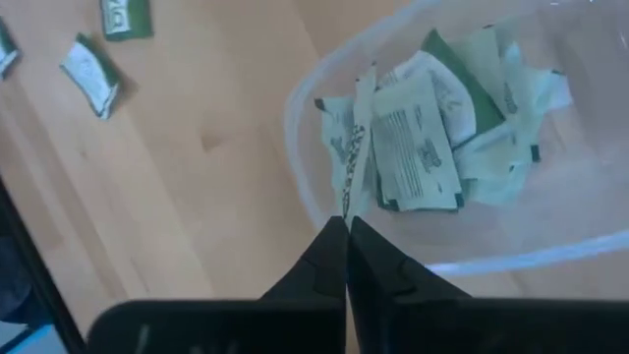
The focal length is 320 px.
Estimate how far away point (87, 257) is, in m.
0.28
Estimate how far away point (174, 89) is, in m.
0.21
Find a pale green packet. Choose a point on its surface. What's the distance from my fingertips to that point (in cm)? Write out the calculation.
Where the fingertips would meet: at (345, 231), depth ≈ 10.9 cm
Pale green packet: at (88, 67), depth ≈ 22.5 cm
Ahead = object depth - fingertip depth = 22.5 - 10.9 = 11.6 cm
Right of the fingertips ≈ -17.1 cm
Down from the fingertips ≈ -9.7 cm
Total distance = √(ahead² + right² + down²) = √(11.6² + (-17.1)² + (-9.7)²) = 22.8 cm
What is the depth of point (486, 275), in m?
0.16
